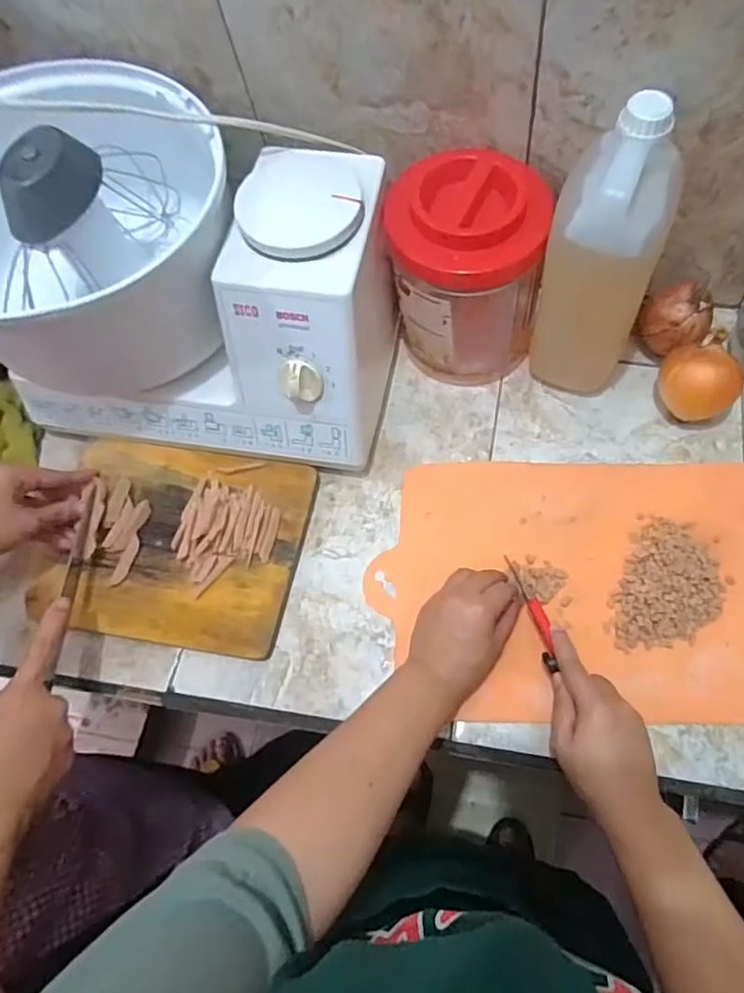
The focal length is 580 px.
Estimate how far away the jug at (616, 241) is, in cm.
52.3
